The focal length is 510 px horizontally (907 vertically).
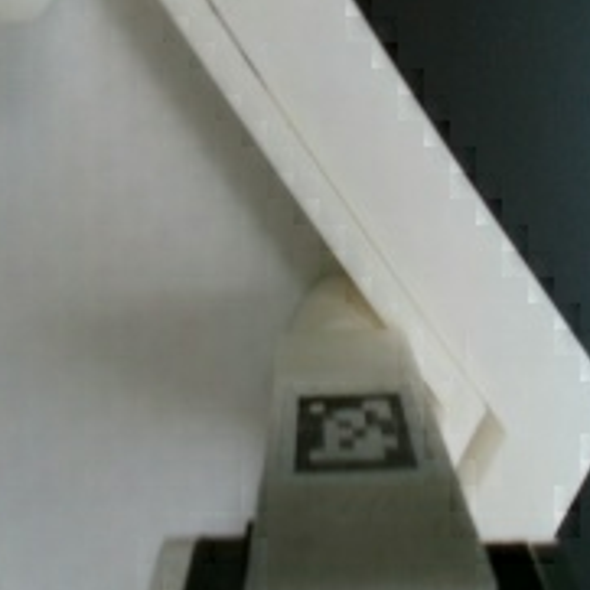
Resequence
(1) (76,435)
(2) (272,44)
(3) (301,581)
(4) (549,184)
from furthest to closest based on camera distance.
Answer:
(1) (76,435) > (4) (549,184) > (2) (272,44) > (3) (301,581)

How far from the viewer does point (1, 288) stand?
158mm

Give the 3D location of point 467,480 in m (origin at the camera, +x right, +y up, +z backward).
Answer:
(0.043, -0.026, -0.127)

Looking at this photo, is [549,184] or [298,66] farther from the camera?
[549,184]

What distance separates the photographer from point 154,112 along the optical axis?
0.482 ft

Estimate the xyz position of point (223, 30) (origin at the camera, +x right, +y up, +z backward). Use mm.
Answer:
(-16, 33, -117)

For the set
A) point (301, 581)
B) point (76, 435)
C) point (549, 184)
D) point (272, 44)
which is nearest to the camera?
point (301, 581)

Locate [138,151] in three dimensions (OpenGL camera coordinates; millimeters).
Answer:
(-44, 23, -149)

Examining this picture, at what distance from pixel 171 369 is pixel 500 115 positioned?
104 mm

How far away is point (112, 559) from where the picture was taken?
168 millimetres

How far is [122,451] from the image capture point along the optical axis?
163 mm

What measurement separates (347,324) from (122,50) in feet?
0.257

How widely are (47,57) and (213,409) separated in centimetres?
7.2

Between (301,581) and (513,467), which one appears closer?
(301,581)

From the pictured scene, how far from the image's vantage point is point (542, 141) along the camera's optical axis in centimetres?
14.1

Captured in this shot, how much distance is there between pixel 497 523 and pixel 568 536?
4.5 cm

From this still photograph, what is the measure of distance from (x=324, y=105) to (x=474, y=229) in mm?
38

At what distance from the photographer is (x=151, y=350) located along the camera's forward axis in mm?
157

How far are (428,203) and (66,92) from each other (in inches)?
3.98

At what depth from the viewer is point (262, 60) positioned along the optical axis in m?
0.117

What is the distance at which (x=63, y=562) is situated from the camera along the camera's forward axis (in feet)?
0.558

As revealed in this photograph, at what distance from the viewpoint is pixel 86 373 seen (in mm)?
160

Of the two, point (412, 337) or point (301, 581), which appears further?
point (412, 337)
